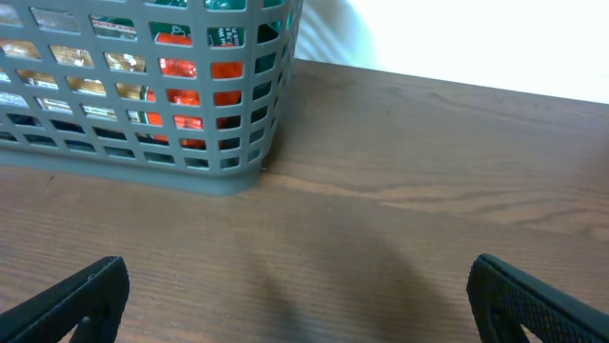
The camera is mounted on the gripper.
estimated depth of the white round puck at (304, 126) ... can't see any white round puck
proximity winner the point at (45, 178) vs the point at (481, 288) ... the point at (481, 288)
